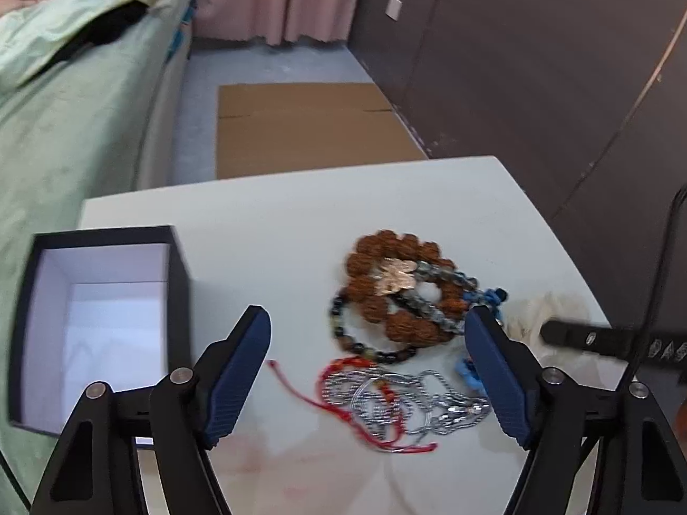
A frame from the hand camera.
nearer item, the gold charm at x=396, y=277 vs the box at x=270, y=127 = the gold charm
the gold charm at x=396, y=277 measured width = 1.0 in
